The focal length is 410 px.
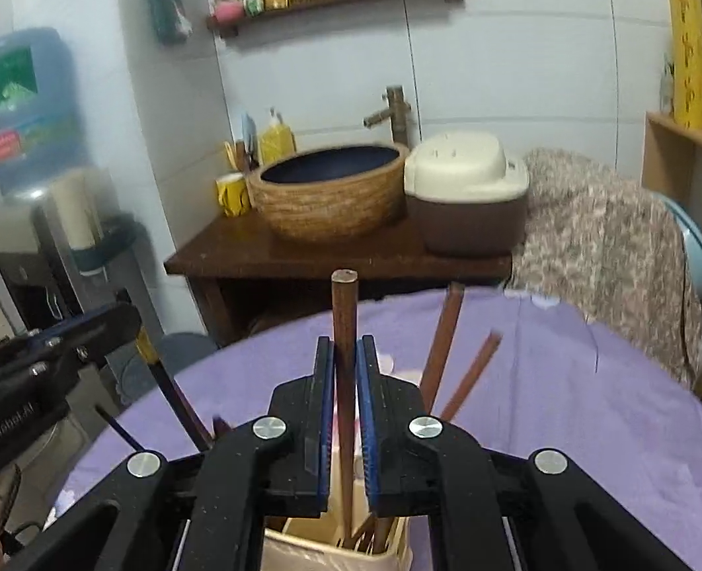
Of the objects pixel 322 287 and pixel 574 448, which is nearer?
pixel 574 448

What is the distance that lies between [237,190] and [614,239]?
95.3 centimetres

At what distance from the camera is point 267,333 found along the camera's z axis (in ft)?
1.982

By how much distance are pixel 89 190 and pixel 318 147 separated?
0.664 metres

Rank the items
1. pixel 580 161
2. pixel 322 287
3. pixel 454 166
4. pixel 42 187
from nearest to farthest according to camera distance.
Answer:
pixel 454 166
pixel 42 187
pixel 580 161
pixel 322 287

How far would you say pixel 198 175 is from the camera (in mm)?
1043

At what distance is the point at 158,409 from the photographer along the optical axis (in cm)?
49.2

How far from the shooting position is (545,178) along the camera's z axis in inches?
31.26

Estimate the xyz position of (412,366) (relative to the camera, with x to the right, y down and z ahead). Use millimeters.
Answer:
(78, 102, 504)

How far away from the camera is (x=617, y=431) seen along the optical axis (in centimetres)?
35.0

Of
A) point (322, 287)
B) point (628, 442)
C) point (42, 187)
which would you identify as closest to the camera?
point (628, 442)

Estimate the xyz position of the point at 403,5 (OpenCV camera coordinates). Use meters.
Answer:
(0.144, -0.732, 0.884)

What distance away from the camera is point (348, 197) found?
2.559 ft

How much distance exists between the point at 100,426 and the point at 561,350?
1.264m

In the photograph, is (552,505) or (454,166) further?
(454,166)

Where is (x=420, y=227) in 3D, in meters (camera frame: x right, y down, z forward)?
(0.129, -0.106, 0.745)

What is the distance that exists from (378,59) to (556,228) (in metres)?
0.659

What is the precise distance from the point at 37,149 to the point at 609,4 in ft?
4.926

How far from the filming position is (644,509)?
0.870 ft

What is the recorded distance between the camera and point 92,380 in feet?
2.993

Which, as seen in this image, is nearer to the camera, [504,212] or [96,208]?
[504,212]

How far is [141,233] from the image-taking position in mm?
968

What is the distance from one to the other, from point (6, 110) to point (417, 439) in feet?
3.377
